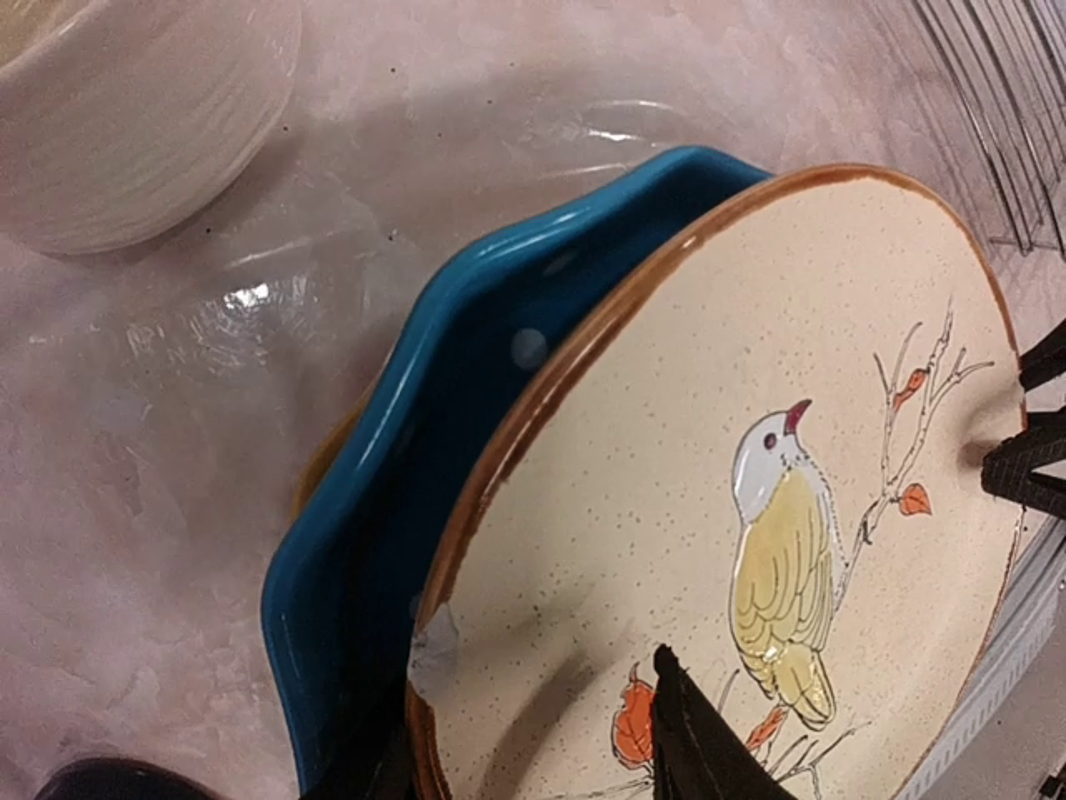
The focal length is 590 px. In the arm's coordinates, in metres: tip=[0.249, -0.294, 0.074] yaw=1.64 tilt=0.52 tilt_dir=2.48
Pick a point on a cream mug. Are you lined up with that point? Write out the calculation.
Cream mug: at (139, 104)
Spot straight below the gripper: (542, 692)
Error right in the image ≈ -0.063 m
Error up in the image ≈ 0.100 m
Image right, in the arm's axes = (cos(yaw), sin(yaw)) = (cos(1.64), sin(1.64)) = (-0.069, 0.998)
Image up, in the arm's axes = (-sin(yaw), cos(yaw)) = (-0.998, -0.069)
Move = error right × image right + error up × image up = -0.063 × (-0.069, 0.998) + 0.100 × (-0.998, -0.069) = (-0.095, -0.070) m
Goal = tip + move = (0.249, -0.294) + (-0.095, -0.070) = (0.154, -0.364) m
Distance to move = √((-0.095)² + (-0.070)²) = 0.118 m
Lined up (within 0.02 m)? 0.118 ≥ 0.02, so no
